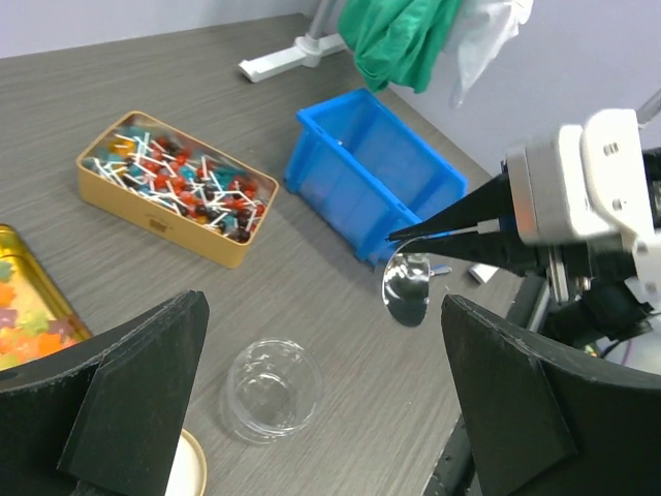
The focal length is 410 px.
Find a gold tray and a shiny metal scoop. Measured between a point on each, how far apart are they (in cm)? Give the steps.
Gold tray: pixel (37, 310), depth: about 34.8 cm
Shiny metal scoop: pixel (405, 284), depth: about 29.9 cm
Difference in the image plane: about 31.0 cm
Depth difference = 34.8 - 29.9 = 4.9 cm
Straight-line distance = sqrt(difference in the image plane^2 + depth difference^2) = sqrt(31.0^2 + 4.9^2) = 31.4 cm
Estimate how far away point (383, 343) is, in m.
0.487
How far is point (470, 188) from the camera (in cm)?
77.4
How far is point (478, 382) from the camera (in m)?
0.111
